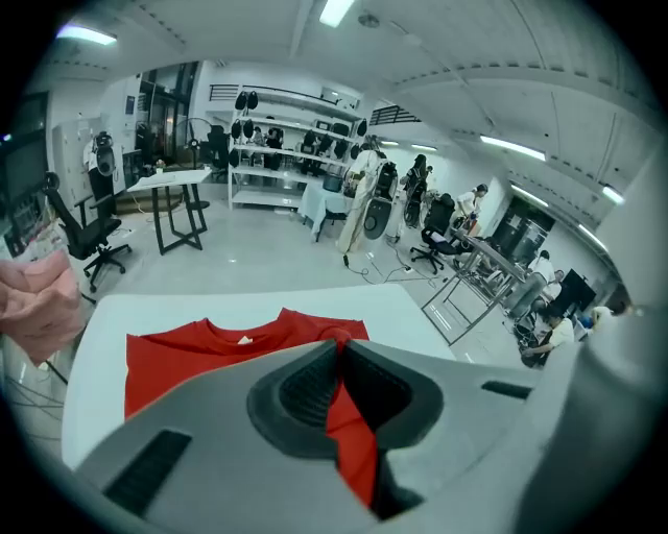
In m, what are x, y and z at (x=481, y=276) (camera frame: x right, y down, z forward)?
(2.922, 0.270, 2.532)

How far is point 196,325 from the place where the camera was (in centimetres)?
19.0

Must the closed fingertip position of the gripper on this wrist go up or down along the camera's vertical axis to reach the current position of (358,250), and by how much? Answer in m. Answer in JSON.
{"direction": "up", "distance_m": 0.236}

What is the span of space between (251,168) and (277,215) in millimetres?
904

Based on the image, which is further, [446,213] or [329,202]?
[446,213]

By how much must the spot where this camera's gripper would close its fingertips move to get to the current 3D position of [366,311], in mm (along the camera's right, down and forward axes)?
(60, 57, 241)

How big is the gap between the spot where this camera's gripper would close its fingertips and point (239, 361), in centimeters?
18.8

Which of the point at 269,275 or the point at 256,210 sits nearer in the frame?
the point at 269,275

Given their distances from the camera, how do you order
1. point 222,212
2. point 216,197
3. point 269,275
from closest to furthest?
point 269,275 → point 222,212 → point 216,197

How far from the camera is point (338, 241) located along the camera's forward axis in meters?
2.045

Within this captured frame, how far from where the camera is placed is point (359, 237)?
6.460 ft

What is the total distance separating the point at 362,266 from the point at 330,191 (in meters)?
1.053

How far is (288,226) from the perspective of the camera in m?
2.253

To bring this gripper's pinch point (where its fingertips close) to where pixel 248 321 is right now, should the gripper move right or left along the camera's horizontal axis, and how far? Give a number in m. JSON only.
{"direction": "left", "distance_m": 0.168}

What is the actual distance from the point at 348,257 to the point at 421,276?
43.61 inches

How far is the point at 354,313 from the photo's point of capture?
1.108 ft

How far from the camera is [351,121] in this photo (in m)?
2.222

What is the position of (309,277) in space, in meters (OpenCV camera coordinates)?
(-0.275, 0.141, 1.536)

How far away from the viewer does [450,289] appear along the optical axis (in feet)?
6.739

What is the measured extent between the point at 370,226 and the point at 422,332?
5.175 feet

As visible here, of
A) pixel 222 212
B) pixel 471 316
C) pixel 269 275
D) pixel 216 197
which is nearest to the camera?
pixel 269 275

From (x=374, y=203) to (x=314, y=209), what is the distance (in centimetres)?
72.4

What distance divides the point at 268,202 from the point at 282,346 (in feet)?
8.762

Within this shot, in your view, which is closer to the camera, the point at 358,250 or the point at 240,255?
the point at 240,255

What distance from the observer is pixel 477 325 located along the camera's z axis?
1.557 meters

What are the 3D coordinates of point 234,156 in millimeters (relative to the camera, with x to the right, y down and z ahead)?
(-1481, -1539, 1771)

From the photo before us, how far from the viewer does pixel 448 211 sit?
2199 millimetres
